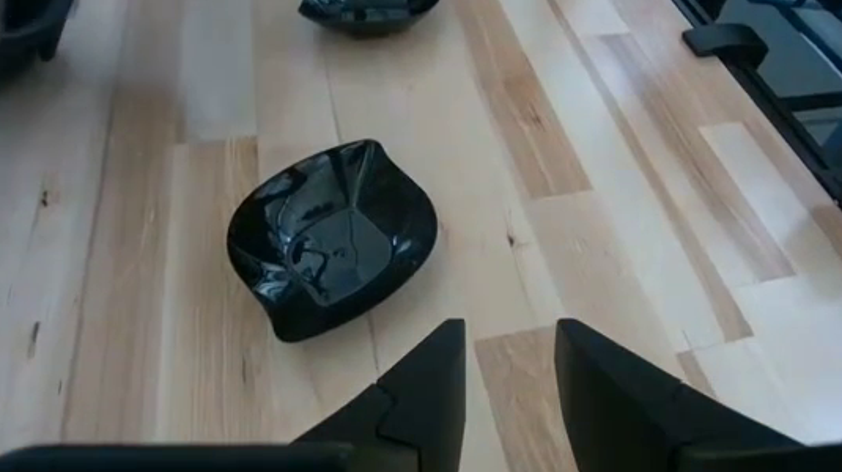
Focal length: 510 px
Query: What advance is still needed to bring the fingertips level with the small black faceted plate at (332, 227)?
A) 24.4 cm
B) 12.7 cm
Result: B) 12.7 cm
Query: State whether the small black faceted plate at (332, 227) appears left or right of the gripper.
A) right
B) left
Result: B) left
